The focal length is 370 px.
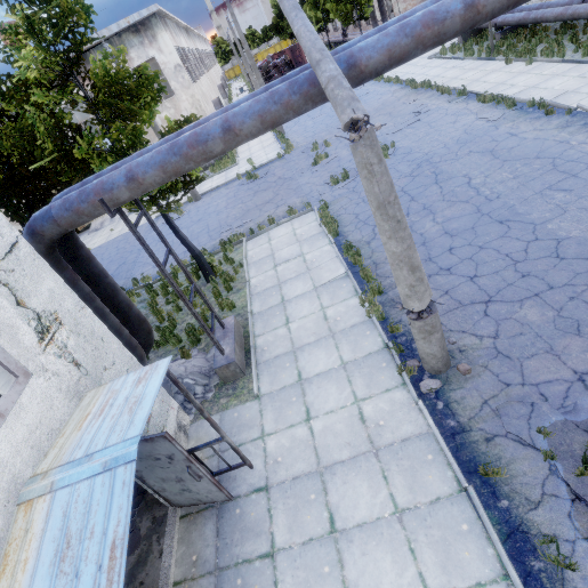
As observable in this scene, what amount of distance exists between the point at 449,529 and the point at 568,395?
2.75 m

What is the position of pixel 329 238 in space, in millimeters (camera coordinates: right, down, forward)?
(1123, -1879, 12075)

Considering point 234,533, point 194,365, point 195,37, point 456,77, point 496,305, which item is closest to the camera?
point 234,533

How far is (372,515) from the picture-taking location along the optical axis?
577 centimetres

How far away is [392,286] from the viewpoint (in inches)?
370

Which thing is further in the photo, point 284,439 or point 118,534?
point 284,439

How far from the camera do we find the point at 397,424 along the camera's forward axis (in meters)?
6.68

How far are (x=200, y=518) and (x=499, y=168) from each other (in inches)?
482

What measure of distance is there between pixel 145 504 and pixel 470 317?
7485mm

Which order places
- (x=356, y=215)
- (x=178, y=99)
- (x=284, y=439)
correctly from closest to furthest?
(x=284, y=439), (x=356, y=215), (x=178, y=99)

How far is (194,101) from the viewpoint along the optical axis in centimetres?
2420

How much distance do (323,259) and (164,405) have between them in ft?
20.6

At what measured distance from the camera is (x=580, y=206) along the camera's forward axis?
8990mm

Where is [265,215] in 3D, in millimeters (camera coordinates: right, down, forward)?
(-1315, -3529, 15958)

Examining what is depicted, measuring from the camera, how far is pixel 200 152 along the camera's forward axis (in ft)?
19.5

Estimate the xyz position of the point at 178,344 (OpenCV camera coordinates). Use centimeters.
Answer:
(-355, 150, 1101)

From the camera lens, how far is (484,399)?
21.2 feet

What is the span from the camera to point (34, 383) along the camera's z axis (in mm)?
4881

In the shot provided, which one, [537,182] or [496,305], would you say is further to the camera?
[537,182]

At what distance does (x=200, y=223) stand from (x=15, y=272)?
45.2ft

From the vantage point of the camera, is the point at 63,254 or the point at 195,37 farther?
the point at 195,37

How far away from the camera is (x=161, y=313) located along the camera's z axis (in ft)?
42.1

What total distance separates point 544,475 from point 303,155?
18270mm
